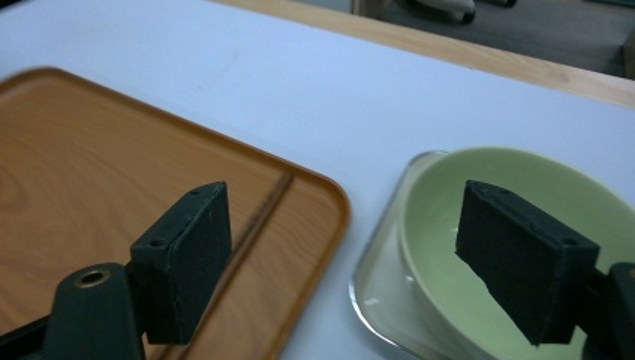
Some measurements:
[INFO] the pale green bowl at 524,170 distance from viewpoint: 7.4 inches
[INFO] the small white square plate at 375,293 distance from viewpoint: 7.9 inches
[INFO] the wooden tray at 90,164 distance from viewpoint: 10.6 inches
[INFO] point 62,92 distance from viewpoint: 13.1 inches
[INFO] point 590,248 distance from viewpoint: 2.5 inches
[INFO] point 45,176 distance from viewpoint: 10.3 inches
